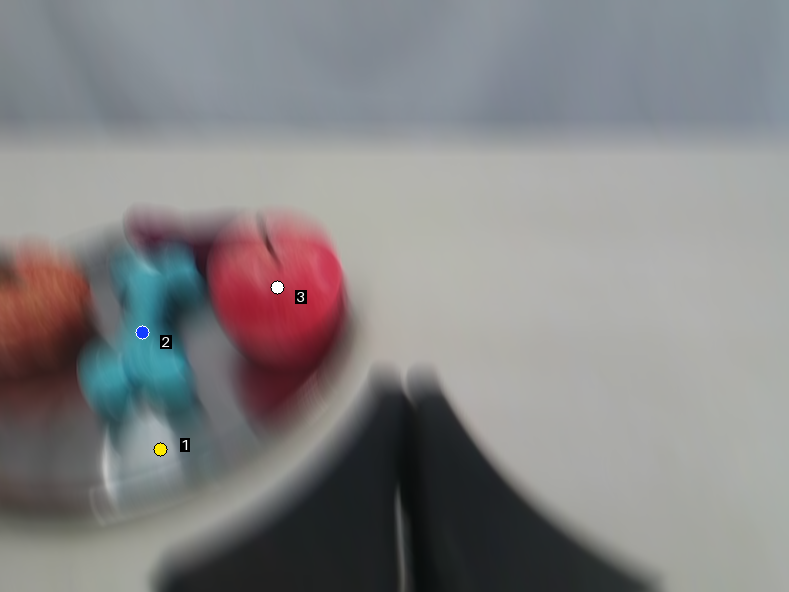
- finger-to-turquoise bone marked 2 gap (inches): 11.9
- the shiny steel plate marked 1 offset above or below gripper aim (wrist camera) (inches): 5.2 down
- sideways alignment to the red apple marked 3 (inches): 2.6 to the left
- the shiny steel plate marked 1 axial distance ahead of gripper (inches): 7.0
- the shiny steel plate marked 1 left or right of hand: left
